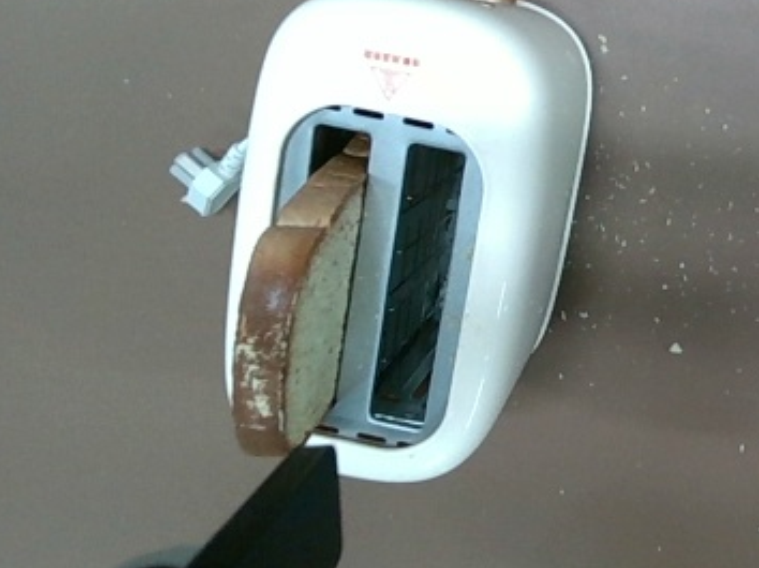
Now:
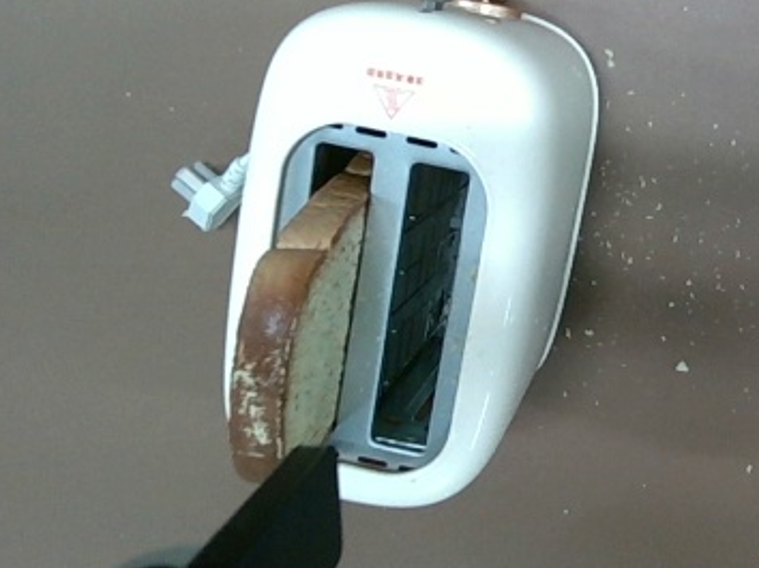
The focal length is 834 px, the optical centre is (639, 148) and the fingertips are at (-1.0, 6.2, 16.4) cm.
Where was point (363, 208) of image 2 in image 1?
[361, 188]
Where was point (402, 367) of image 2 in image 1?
[399, 346]
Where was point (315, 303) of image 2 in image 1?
[315, 279]
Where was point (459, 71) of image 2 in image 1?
[456, 53]
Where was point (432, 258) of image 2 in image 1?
[428, 239]
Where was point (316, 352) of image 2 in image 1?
[316, 328]
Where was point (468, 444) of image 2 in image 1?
[464, 422]
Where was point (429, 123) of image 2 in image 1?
[426, 104]
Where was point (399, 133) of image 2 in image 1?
[396, 115]
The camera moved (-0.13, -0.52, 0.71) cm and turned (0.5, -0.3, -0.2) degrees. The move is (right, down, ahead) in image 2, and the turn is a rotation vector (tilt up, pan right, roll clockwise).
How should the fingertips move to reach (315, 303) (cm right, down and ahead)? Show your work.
Match in image 1: (315, 279)
Lens distortion: small
Without the rotation = (315, 279) rotated by (-0.5, 0.3, 0.2) degrees = (319, 285)
Shift in y = 285 - 303 = -18 px
Pixels from centre = 285 - 148 = 137 px
Depth = (focal length · move down - pixels from centre · move ahead) / shift = (834 · (-0.52) - 137 · 0.71) / (-18) = (-433.68 - 97.27) / (-18) = -530.95 / (-18) = 29.5 cm
Right of the camera = (x - centre x) · depth / focal length = (315 - 639) · 29.5 / 834 = -11.5 cm
Down from the camera = (y - centre y) · depth / focal length = (303 - 148) · 29.5 / 834 = 5.5 cm
From the fingertips = (right, down, depth) - fingertips = (-11.5, 5.5, 29.5) - (-1.0, 6.2, 16.4) = (-10.5, -0.7, 13.1) cm
Between the fingers? no
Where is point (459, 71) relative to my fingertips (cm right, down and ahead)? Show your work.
Match in image 1: (456, 53)
Lens distortion: small, but there's too little parallax to triangulate reliably
Depth by eye ≈ 33.6 cm
Right of the camera = (x - centre x) · depth / focal length = (459 - 639) · 33.6 / 834 = -7.3 cm
Down from the camera = (y - centre y) · depth / focal length = (71 - 148) · 33.6 / 834 = -3.1 cm
From the fingertips = (right, down, depth) - fingertips = (-7.3, -3.1, 33.6) - (-1.0, 6.2, 16.4) = (-6.3, -9.3, 17.2) cm
Between the fingers? no
